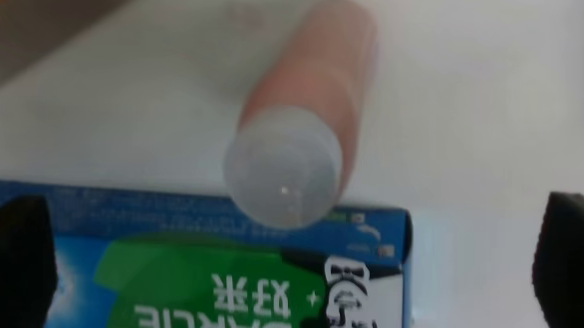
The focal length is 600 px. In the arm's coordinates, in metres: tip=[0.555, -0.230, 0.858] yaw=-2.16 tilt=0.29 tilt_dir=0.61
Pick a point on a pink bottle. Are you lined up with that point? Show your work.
Pink bottle: at (289, 161)
Spot straight below the gripper: (322, 204)
Offset right in the picture ~ -0.007 m
Offset up in the picture ~ 0.011 m
Picture right, in the arm's axes = (cos(yaw), sin(yaw)) = (cos(-2.16), sin(-2.16)) = (-0.556, -0.831)
Picture up, in the arm's axes = (-sin(yaw), cos(yaw)) = (0.831, -0.556)
Move = offset right * picture right + offset up * picture up = -0.007 * (-0.556, -0.831) + 0.011 * (0.831, -0.556) = (0.013, 0.000) m
Goal = tip + move = (0.555, -0.230) + (0.013, 0.000) = (0.568, -0.230) m
Length of the move = sqrt(0.013**2 + 0.000**2) = 0.013 m
Lined up (within 0.02 m)? 0.013 < 0.02, so yes
